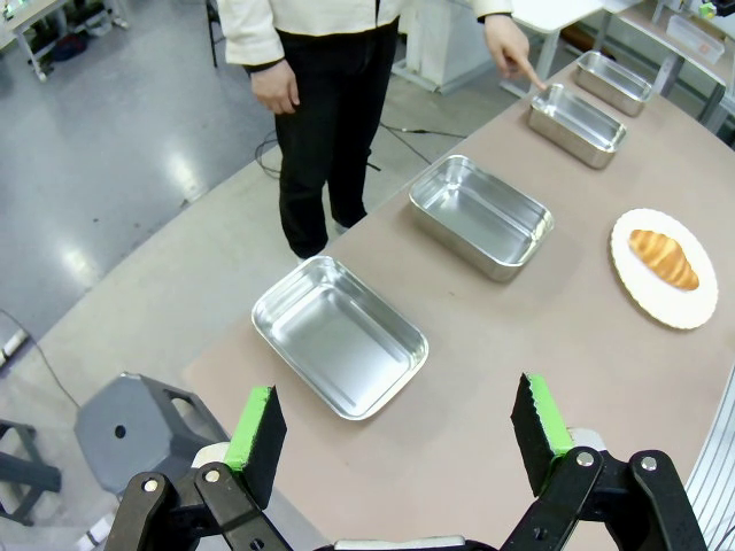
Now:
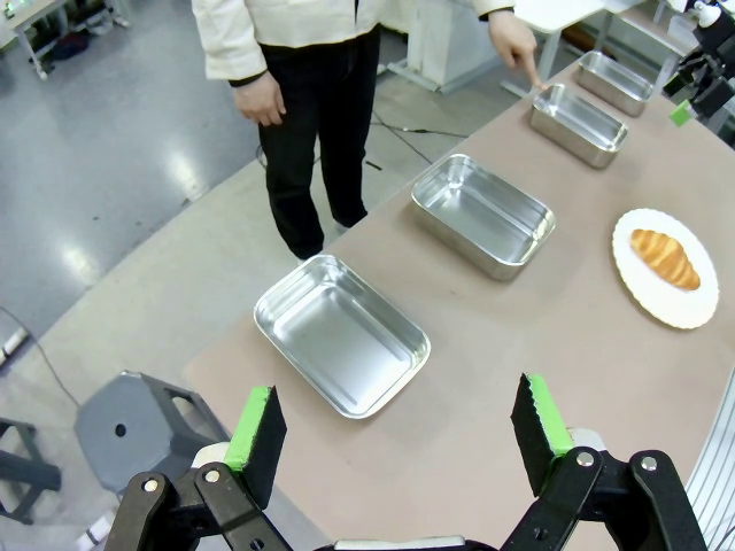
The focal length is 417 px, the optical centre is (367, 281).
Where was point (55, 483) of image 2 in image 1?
[55, 485]
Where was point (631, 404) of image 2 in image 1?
[629, 405]
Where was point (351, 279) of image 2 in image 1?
[349, 280]
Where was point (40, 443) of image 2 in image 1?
[40, 445]
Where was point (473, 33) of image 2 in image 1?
[472, 34]
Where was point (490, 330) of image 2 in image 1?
[489, 330]
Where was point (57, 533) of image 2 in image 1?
[58, 534]
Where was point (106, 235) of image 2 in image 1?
[105, 237]
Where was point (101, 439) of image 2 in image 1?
[101, 440]
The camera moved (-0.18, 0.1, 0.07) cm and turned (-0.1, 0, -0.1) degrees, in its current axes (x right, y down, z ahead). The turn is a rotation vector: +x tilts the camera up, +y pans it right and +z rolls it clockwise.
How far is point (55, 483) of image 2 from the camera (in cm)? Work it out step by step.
Match in image 1: (55, 485)
Lens distortion: too large to triangulate
Depth ≈ 111.2 cm
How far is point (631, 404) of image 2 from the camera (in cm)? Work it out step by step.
Match in image 1: (629, 405)
Lens distortion: too large to triangulate
Depth ≈ 45.5 cm
